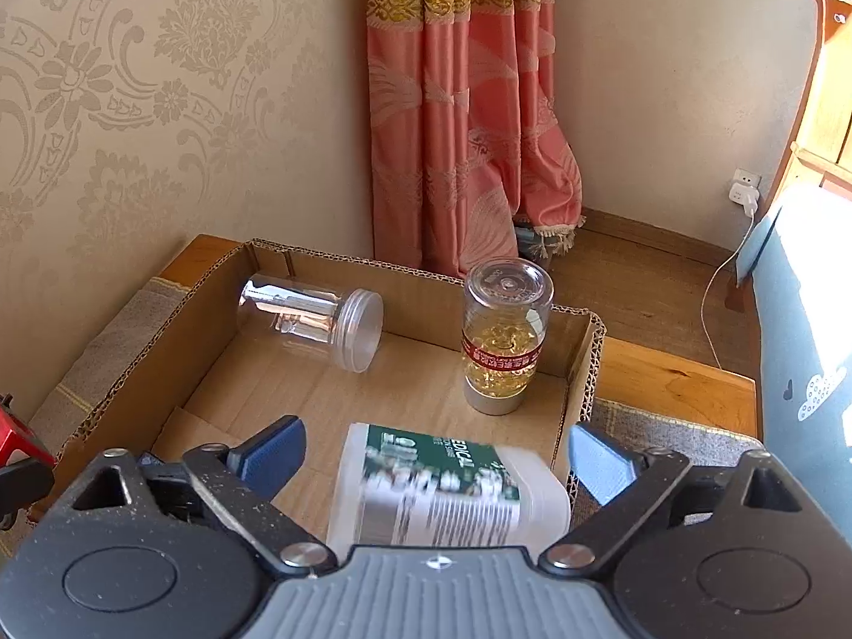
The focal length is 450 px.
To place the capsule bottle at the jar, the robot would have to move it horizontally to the left in the image.
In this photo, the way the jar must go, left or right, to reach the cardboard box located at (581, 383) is right.
